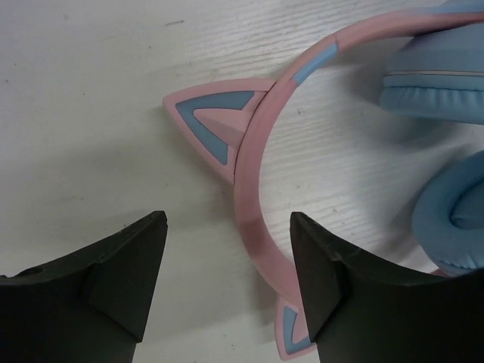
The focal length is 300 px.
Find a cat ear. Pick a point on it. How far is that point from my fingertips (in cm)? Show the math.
Where the fingertips would meet: at (232, 218), depth ≈ 14.9 cm
Cat ear: at (212, 113), depth ≈ 14.2 cm
Ahead = object depth − fingertip depth = 14.2 − 14.9 = -0.7 cm
Right of the fingertips ≈ -0.9 cm
Down from the fingertips ≈ -5.1 cm
Straight-line distance = √(ahead² + right² + down²) = √((-0.7)² + (-0.9)² + (-5.1)²) = 5.2 cm
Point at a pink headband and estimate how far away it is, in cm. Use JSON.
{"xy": [239, 125], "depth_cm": 14.4}
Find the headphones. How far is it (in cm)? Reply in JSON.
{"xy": [434, 77], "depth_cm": 12.7}
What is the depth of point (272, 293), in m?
0.20
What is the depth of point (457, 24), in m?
0.13
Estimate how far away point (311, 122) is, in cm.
17.7
